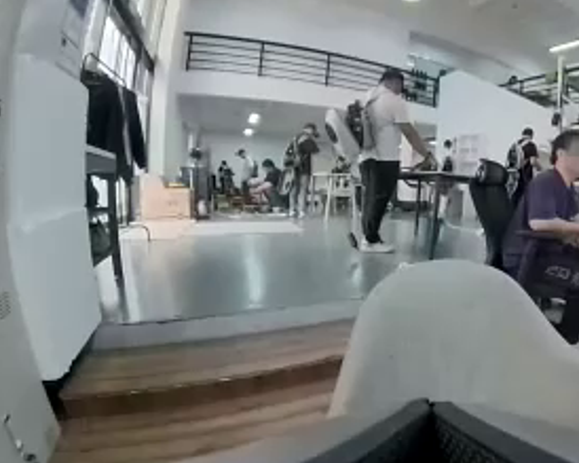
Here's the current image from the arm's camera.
Input: Checking: how far is the point at (451, 354) from my camera right now? I need it in meters. Reply in plain English.
Output: 0.38 m or so.
Input: Which is nearer to the camera, would you say: the point at (385, 121) or the point at (180, 204)? Reply in plain English.
Output: Should be the point at (385, 121).
Input: Camera-wise, the point at (129, 322) or the point at (129, 195), which is closer? Reply in plain English.
Output: The point at (129, 322), I think.
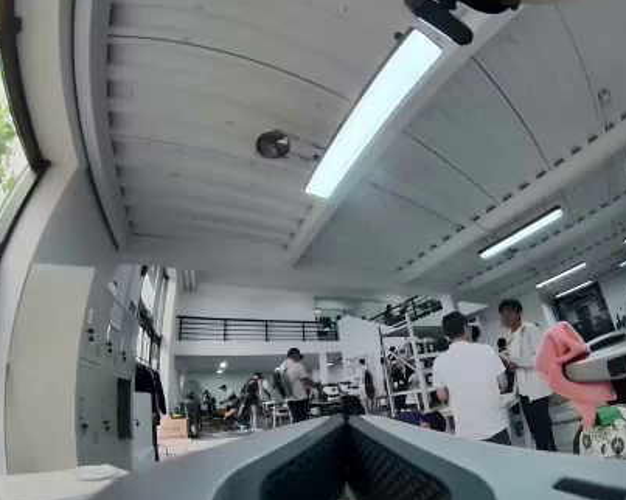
Input: Checking: how far is the point at (289, 180) from my camera right now? I need it in meters. Reply in plain English.
Output: 2.05 m or so.
Input: Which is nearer to the camera, would you say: the point at (160, 210) or the point at (280, 373)? Reply in plain English.
Output: Should be the point at (160, 210).
Input: Camera-wise, the point at (451, 263) or the point at (316, 196), which is closer? Reply in plain English.
Output: The point at (316, 196), I think.
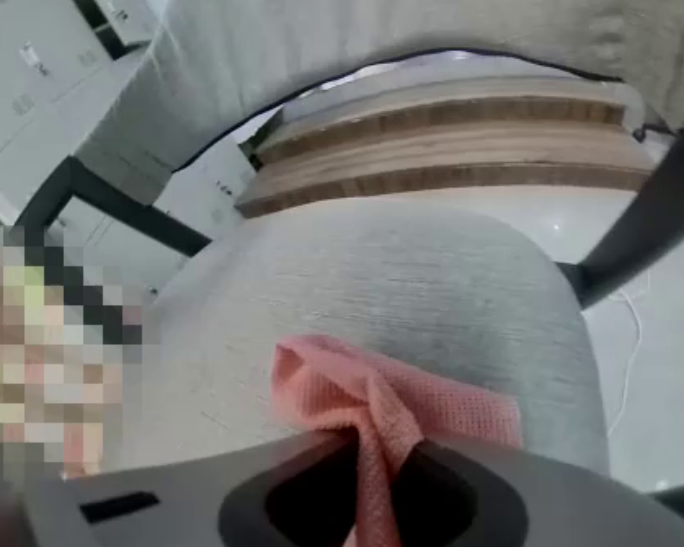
Input: Checking: how far is the point at (490, 193) from my camera right now? I need it in meters. Reply in plain English.
Output: 0.73 m or so.
Input: Which is nearer to the camera, would you say: the point at (591, 195) or the point at (386, 79)? Reply in plain English.
Output: Should be the point at (591, 195).
Input: Camera-wise, the point at (441, 139) or the point at (560, 227), which is closer? Reply in plain English.
Output: The point at (560, 227), I think.
